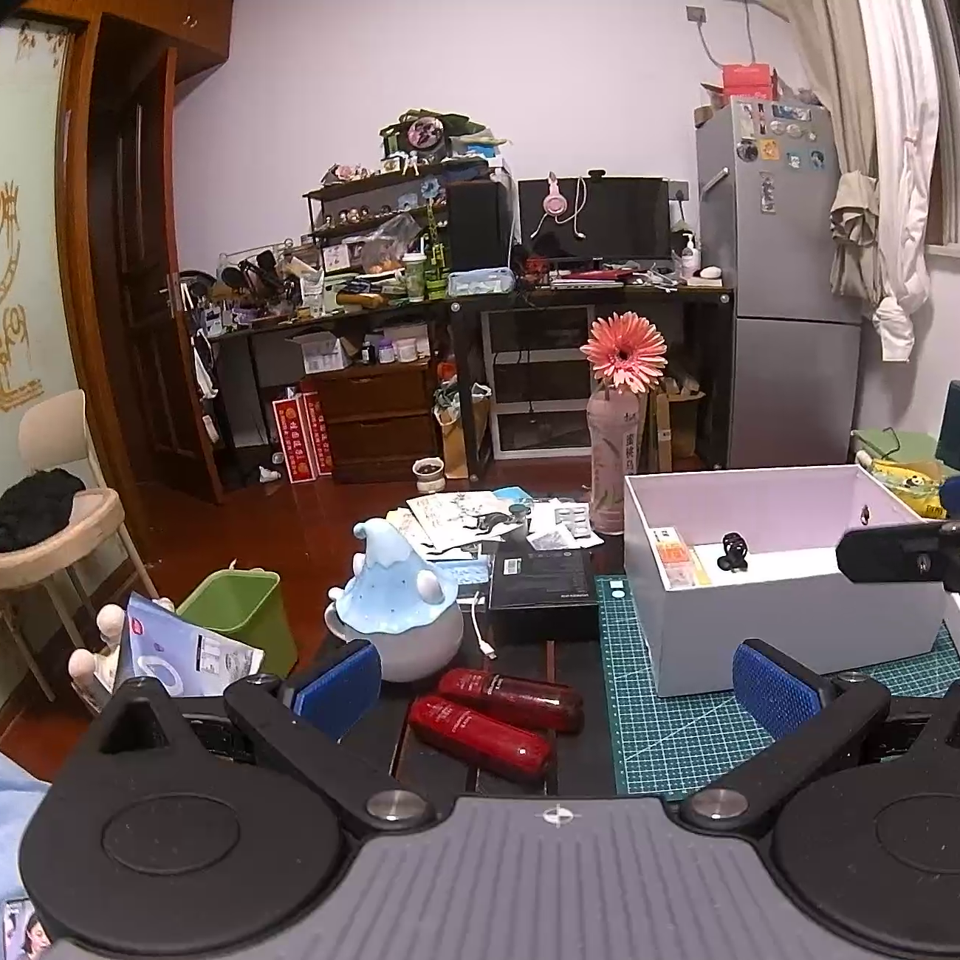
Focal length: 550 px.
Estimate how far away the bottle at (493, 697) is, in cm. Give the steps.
True size ≈ 11.7 cm
Opposite edges: (437, 687), (582, 713)
Apparent size = √((582 - 437)² + (713 - 687)²) = 147 px
Distance from the camera = focal length × true size / apparent size = 550 × 11.7 / 147 = 43.8 cm
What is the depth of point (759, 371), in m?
1.78
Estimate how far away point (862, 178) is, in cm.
126.5
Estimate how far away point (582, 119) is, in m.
1.80
